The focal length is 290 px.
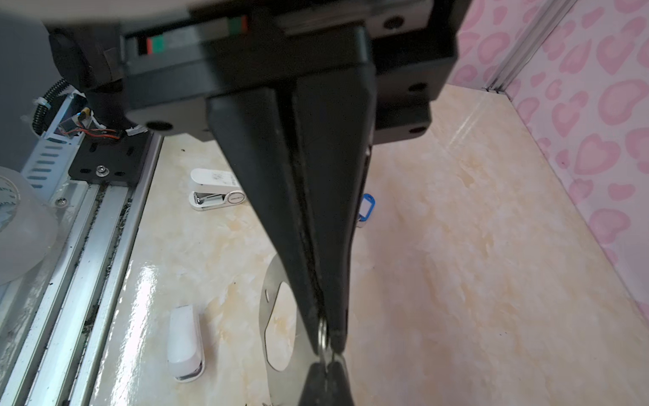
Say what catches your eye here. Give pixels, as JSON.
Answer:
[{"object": "blue tag", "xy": [368, 206]}]

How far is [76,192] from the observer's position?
0.33 meters

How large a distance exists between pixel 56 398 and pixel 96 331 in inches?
2.02

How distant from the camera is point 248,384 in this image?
0.27 m

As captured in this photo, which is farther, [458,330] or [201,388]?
[458,330]

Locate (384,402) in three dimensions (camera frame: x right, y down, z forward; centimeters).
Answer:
(6.1, 19.0, 28.3)

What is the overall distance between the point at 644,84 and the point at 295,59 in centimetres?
68.8

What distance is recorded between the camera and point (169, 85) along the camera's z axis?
0.08m

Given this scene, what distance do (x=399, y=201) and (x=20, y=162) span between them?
479mm

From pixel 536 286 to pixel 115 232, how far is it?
1.814ft

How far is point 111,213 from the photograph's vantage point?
0.33 m

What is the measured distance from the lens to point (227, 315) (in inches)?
11.60

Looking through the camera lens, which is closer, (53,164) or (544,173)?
(53,164)

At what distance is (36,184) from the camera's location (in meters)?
0.32

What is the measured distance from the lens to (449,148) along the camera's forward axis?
0.54m

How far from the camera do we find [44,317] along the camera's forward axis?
258 millimetres

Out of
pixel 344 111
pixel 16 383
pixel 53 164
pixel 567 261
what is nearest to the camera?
pixel 344 111

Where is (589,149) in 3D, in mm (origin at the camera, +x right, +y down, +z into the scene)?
(505, -94, 551)
